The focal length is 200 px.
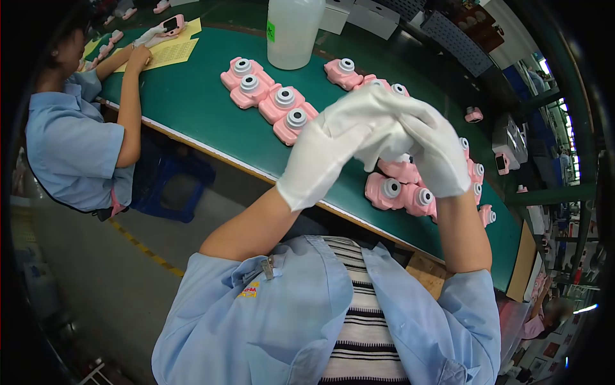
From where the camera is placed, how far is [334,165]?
191mm

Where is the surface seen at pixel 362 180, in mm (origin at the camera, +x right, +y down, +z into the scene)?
(95, -40, 358)

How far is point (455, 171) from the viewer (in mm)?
172

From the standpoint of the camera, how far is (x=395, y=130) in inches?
7.44

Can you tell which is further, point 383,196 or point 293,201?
point 383,196

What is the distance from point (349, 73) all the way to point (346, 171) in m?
0.215

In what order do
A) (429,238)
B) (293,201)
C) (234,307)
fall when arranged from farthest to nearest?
(429,238) > (293,201) > (234,307)

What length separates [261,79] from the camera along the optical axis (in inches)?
12.31

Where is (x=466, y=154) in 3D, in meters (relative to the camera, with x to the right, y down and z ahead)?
(0.419, -0.128, 0.398)

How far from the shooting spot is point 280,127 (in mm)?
319

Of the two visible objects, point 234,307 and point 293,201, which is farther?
point 293,201

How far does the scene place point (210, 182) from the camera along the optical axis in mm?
974

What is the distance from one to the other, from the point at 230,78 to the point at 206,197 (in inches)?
33.83

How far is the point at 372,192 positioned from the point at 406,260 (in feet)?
1.688

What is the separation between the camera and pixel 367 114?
0.190 meters

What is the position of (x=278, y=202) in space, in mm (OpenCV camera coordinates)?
(-40, 0, 235)

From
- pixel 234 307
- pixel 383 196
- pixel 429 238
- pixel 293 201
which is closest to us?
pixel 234 307

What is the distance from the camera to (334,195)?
352 mm

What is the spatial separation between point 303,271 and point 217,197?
104.1cm

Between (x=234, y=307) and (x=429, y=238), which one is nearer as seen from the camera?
(x=234, y=307)

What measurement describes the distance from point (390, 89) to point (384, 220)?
0.908 ft

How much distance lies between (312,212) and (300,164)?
37.9 centimetres

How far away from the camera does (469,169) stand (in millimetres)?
402
